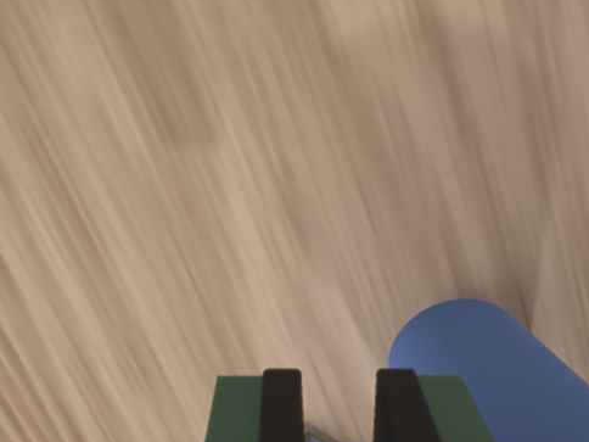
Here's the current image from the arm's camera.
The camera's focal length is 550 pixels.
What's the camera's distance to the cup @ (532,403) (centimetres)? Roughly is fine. ~13cm
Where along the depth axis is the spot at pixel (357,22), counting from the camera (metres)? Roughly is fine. ~0.15m
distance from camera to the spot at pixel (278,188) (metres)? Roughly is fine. ~0.17m
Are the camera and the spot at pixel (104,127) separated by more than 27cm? no
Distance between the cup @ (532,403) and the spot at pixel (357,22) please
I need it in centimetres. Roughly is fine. ~11cm
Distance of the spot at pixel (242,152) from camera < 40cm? yes
